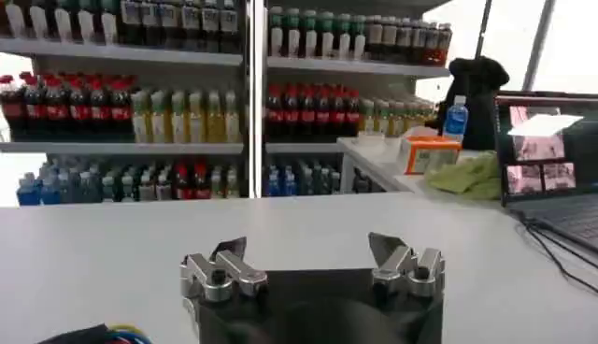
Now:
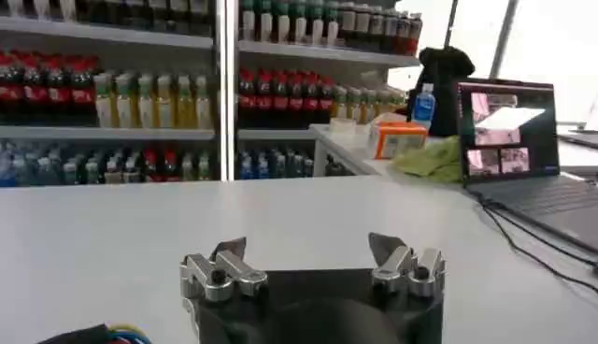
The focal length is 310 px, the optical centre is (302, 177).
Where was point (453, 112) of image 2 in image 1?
[489, 126]
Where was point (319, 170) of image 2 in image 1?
[346, 184]
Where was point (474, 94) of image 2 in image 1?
[512, 108]
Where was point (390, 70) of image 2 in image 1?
[418, 81]
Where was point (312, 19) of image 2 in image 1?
[339, 33]
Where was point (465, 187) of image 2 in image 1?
[505, 205]
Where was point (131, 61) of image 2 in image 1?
[165, 79]
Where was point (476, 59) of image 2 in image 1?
[508, 68]
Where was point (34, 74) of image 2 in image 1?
[78, 94]
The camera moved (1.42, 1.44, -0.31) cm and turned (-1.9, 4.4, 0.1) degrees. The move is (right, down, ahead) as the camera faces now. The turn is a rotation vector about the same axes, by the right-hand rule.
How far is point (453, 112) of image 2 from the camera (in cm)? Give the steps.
Match in image 1: (489, 126)
Lens distortion: small
Corrected for the turn = (489, 126) rotated by (1.9, -4.4, -0.1) degrees = (459, 117)
Disparity in x = 459 - 453 = 6 px, too small to triangulate
Depth by eye ≈ 119.9 cm
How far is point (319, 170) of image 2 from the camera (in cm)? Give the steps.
Match in image 1: (346, 184)
Lens distortion: small
Corrected for the turn = (346, 184) rotated by (1.9, -4.4, -0.1) degrees = (322, 174)
Disparity in y = 174 - 170 = 4 px, too small to triangulate
Depth by eye ≈ 128.9 cm
